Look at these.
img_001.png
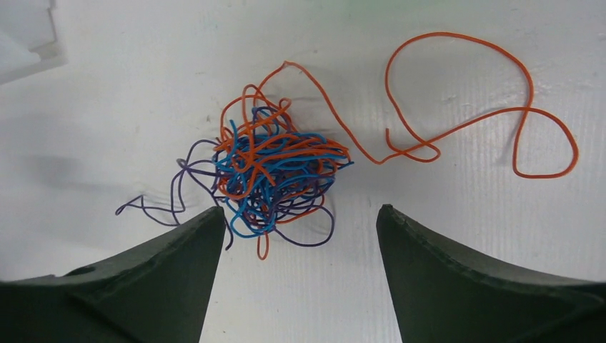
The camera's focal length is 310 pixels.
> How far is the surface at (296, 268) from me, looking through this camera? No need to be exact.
It's 24 centimetres away.
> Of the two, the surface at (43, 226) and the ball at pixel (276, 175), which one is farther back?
That's the surface at (43, 226).
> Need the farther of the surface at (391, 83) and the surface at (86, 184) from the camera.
That would be the surface at (86, 184).
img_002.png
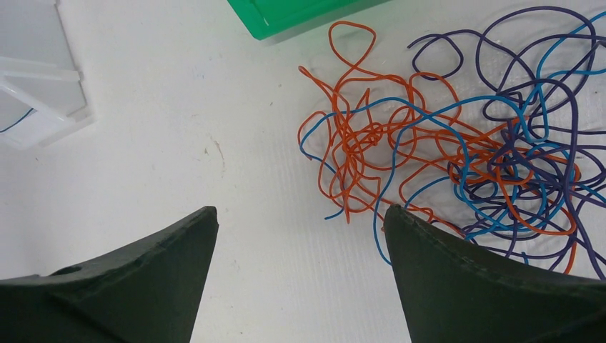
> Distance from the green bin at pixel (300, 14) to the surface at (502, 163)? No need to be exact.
I get 16 centimetres.
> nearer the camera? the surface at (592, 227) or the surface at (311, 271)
The surface at (592, 227) is in front.
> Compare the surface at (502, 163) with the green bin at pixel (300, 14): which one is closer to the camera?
The surface at (502, 163) is closer to the camera.
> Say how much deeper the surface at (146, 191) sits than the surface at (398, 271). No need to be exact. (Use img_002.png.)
Roughly 22 centimetres farther from the camera.
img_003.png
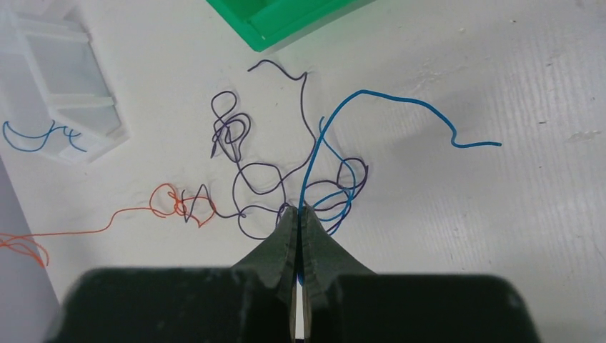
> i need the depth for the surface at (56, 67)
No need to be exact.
Roughly 37 centimetres.
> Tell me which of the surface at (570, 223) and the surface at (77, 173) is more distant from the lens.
That's the surface at (77, 173).
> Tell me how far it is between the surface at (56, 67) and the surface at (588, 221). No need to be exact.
approx 54 centimetres
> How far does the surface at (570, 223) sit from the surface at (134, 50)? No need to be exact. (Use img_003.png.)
About 47 centimetres.
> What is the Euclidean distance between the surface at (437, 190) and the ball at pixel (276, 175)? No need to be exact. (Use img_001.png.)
About 10 centimetres, straight-line.
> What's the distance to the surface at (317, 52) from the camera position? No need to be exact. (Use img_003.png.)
Approximately 27 centimetres.
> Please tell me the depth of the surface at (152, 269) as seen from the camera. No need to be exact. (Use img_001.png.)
8 centimetres or so.
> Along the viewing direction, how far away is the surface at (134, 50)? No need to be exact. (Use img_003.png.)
About 38 centimetres.
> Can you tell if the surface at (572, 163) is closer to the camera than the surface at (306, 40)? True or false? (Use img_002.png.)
True.
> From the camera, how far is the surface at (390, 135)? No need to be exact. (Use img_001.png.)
Close to 20 centimetres.
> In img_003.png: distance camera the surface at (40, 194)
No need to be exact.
Around 59 centimetres.
